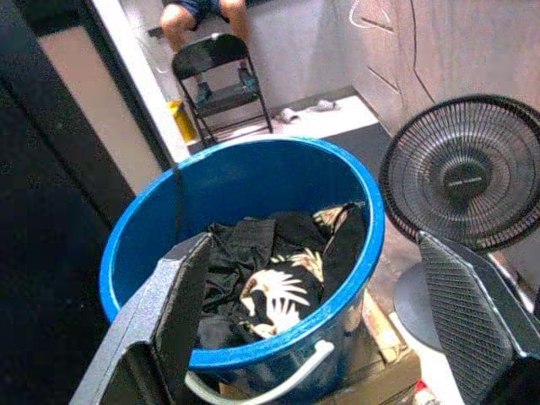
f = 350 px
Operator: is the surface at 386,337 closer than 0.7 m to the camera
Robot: Yep.
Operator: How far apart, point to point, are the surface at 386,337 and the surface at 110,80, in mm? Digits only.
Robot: 1005
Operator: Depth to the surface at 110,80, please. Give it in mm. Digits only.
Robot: 1021
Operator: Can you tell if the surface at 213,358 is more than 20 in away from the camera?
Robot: Nope.
